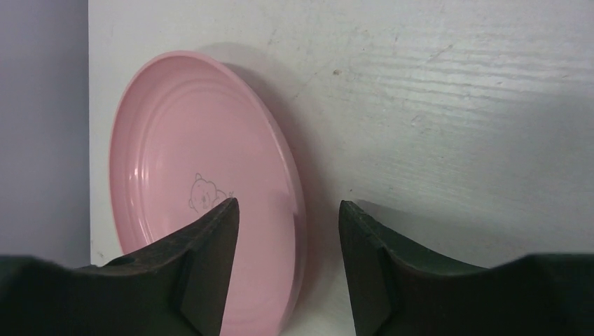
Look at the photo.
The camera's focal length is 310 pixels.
Determine whether point <71, 104> or point <396, 195> is closer to the camera.
1: point <396, 195> 2: point <71, 104>
1
Estimate the distance between the camera and point <305, 106>.
1: 16.1 centimetres 2: 10.1 centimetres
1
From where this photo was taken, how far away is point <347, 43>?
1: 8.1 centimetres 2: 14.3 centimetres 3: 25.4 centimetres 4: 44.9 centimetres
2
What's the z-distance of point <316, 234> from the camera?
1: 16.7 centimetres 2: 33.0 centimetres
1
Taking 8.1 centimetres as the threshold, is point <488, 99> beyond it from the camera?
1: Yes 2: No
1
Tell me the distance between the camera and point <313, 264>.
1: 10.0 centimetres 2: 17.0 centimetres
2
